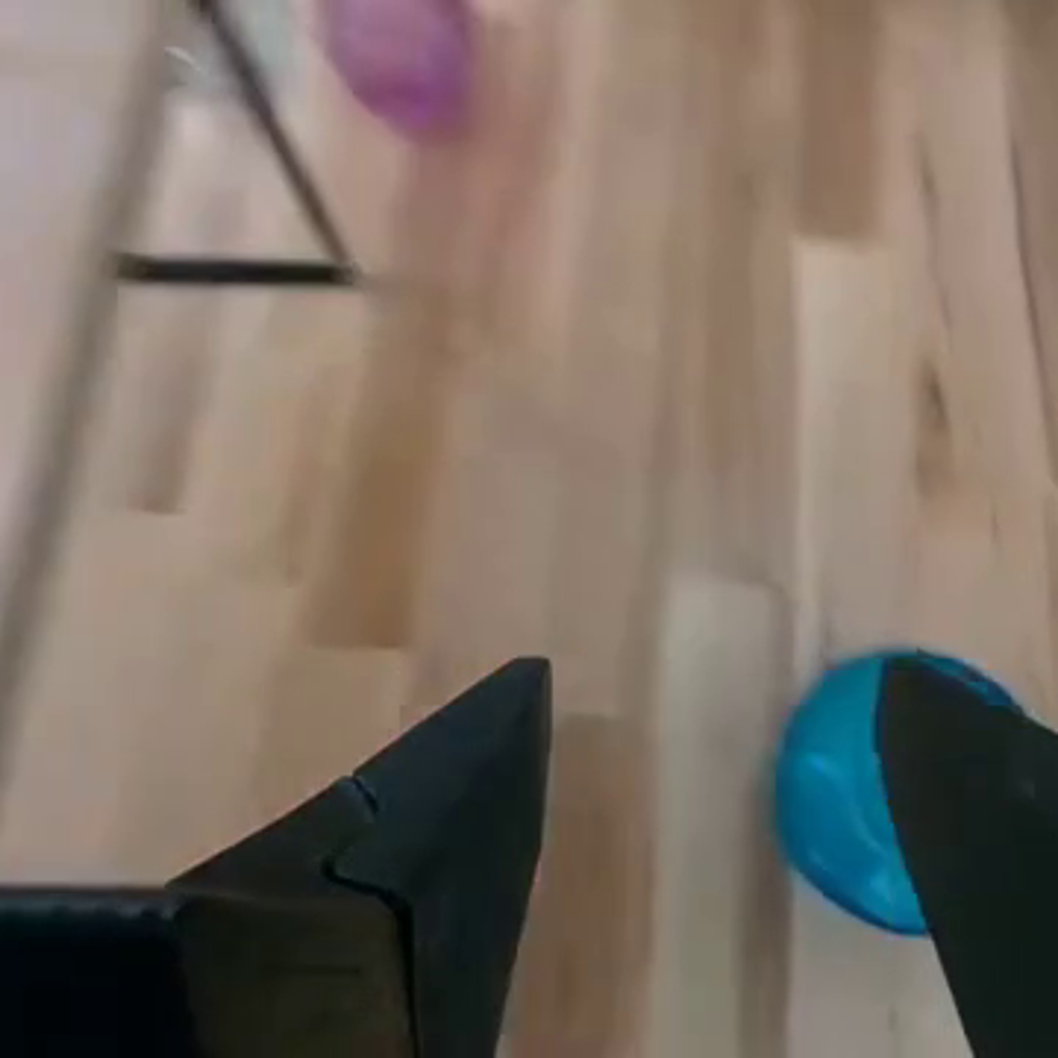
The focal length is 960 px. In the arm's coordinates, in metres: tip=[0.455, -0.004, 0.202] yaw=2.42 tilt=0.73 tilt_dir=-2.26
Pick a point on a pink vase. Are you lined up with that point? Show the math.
Pink vase: pixel (421, 83)
Where the gripper would land, going straight down: (697, 841)
Offset right in the picture ≈ -0.106 m
Offset up in the picture ≈ 0.290 m
Picture right, in the arm's axes = (cos(yaw), sin(yaw)) = (cos(2.42), sin(2.42)) = (-0.751, 0.661)
Picture up, in the arm's axes = (-sin(yaw), cos(yaw)) = (-0.661, -0.751)
Move = offset right * picture right + offset up * picture up = -0.106 * (-0.751, 0.661) + 0.290 * (-0.661, -0.751) = (-0.112, -0.288) m
New position = tip + move = (0.455, -0.004) + (-0.112, -0.288) = (0.343, -0.292) m
Length of the move = sqrt((-0.112)^2 + (-0.288)^2) = 0.309 m
Lined up (within 0.02 m)? 0.309 >= 0.02, so no
